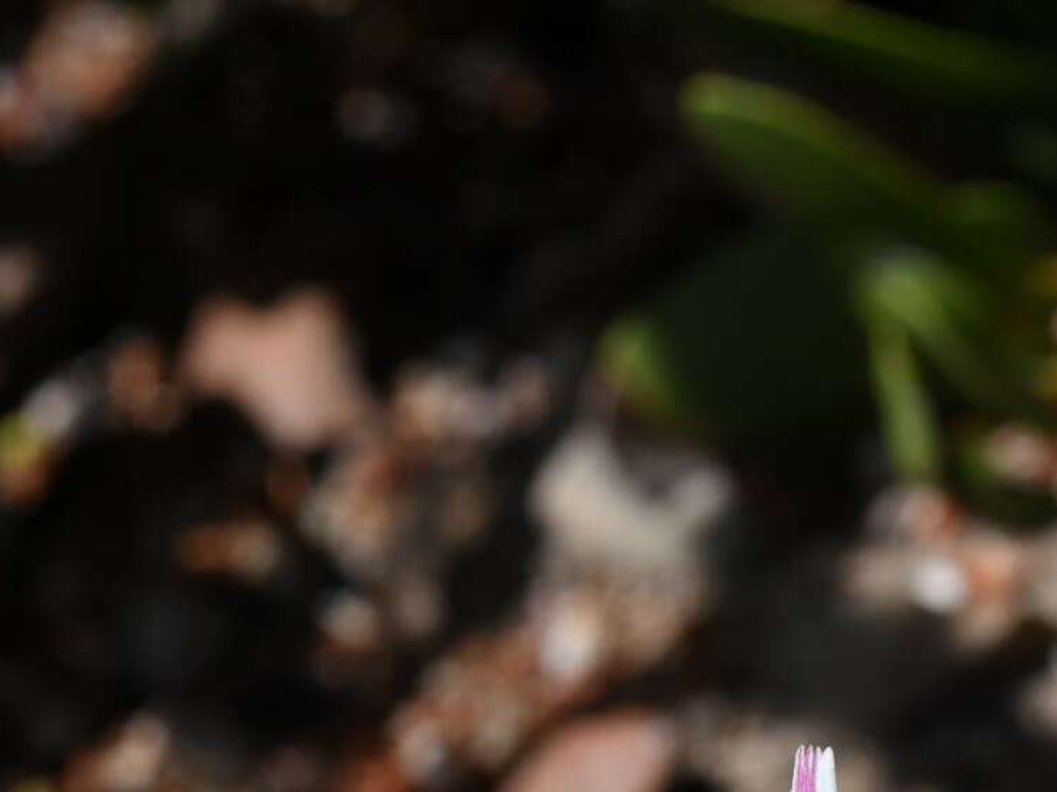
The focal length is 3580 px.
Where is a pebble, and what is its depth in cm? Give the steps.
Pixel: (630, 504)
Opposite edges: (532, 487), (725, 517)
Size in the image = √((725 − 532)² + (517 − 487)²) = 195 px
Actual size ≈ 1.8 cm
Depth = focal length × actual size / size in the image = 3580 × 1.8 / 195 = 33.0 cm
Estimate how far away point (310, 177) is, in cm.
36.9
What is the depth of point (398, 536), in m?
0.341
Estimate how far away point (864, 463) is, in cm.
32.9
